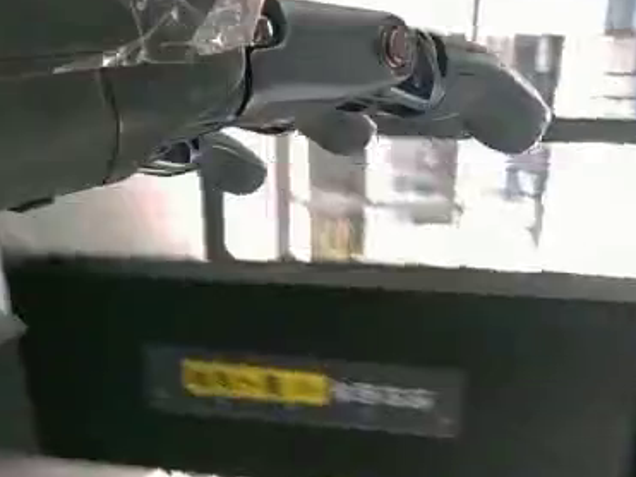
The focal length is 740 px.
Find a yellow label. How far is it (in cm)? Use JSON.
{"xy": [216, 380], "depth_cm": 48.9}
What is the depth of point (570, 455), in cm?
46.4
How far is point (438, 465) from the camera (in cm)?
48.3
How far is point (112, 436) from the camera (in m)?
0.52
